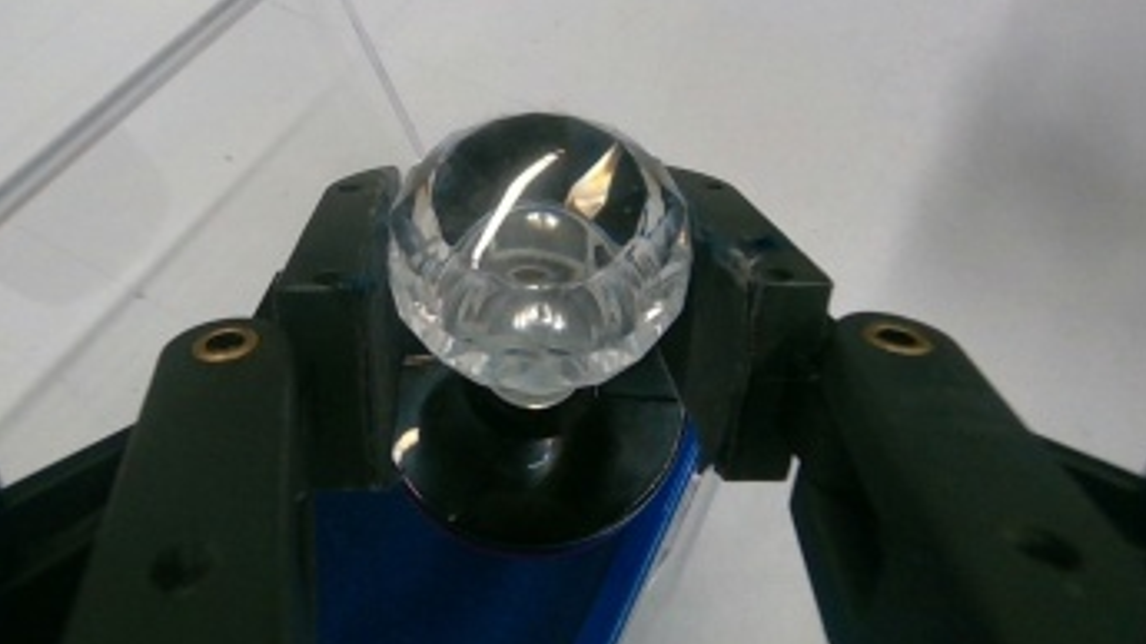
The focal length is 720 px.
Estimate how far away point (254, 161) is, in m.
0.231
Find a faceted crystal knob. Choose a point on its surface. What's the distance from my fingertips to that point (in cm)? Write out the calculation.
Where the fingertips would meet: pixel (521, 245), depth ≈ 10.8 cm
Faceted crystal knob: pixel (539, 217), depth ≈ 8.8 cm
Ahead = object depth - fingertip depth = 8.8 - 10.8 = -2.0 cm
Right of the fingertips ≈ 0.1 cm
Down from the fingertips ≈ -0.3 cm
Total distance = sqrt(ahead^2 + right^2 + down^2) = sqrt((-2.0)^2 + 0.1^2 + (-0.3)^2) = 2.0 cm
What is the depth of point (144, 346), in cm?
19.7
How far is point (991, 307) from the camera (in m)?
0.209
